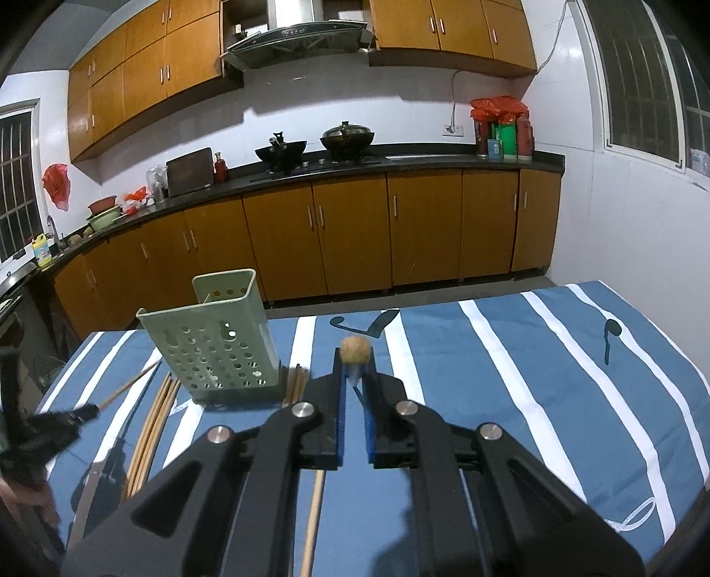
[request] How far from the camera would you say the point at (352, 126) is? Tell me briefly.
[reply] About 4.3 feet from the camera.
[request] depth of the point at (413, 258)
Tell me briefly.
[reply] Its depth is about 4.9 feet.
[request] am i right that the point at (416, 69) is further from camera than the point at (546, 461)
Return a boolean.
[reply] true
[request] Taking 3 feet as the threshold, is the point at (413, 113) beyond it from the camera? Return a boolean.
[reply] true
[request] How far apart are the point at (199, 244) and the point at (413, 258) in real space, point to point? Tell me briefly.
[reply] About 4.0 feet apart.
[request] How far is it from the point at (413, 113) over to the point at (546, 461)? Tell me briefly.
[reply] My estimate is 6.4 feet.
